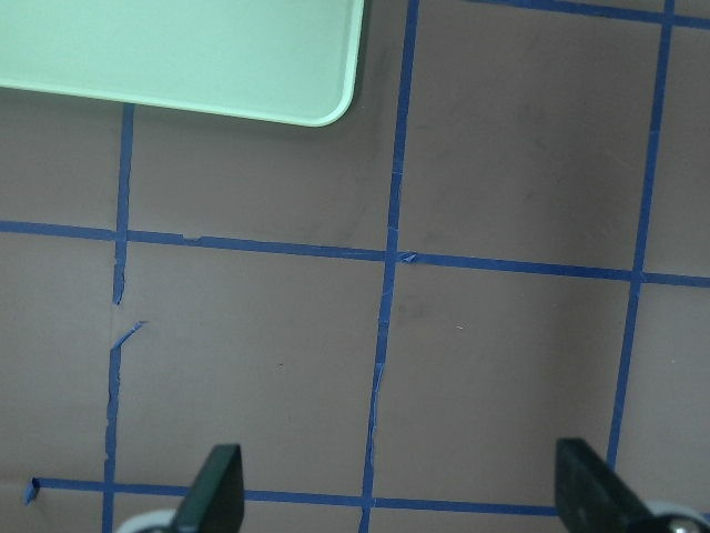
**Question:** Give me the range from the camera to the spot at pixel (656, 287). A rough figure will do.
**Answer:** 49 centimeters.

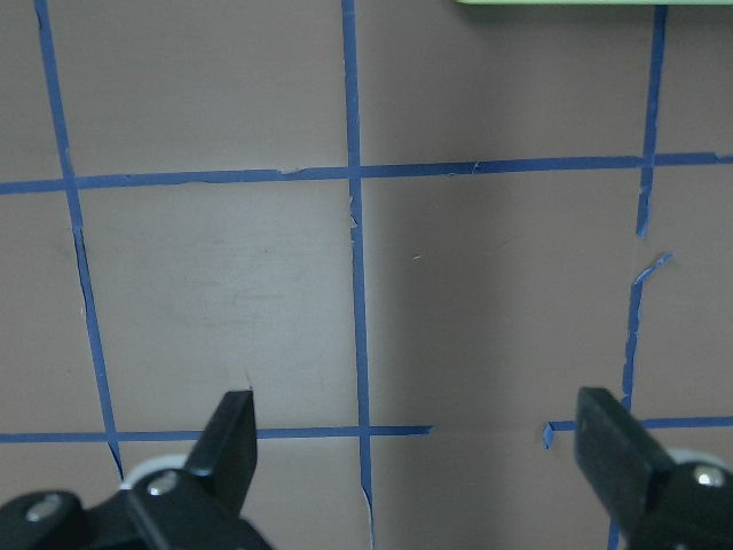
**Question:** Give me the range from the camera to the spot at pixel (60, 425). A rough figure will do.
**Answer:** 50 centimeters.

